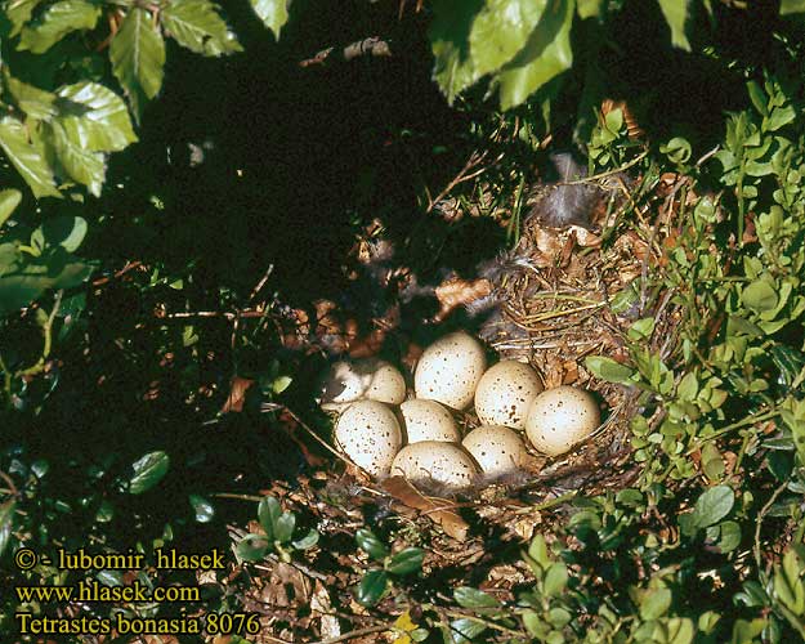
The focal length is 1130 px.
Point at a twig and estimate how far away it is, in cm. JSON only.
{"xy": [350, 52], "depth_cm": 59.3}
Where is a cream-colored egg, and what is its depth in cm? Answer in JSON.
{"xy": [435, 464], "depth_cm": 55.8}
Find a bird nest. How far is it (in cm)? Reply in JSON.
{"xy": [558, 341], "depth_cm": 61.4}
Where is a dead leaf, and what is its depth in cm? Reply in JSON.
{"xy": [428, 506], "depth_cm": 54.6}
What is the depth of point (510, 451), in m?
0.571
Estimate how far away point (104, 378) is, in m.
0.515
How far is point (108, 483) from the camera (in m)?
0.475
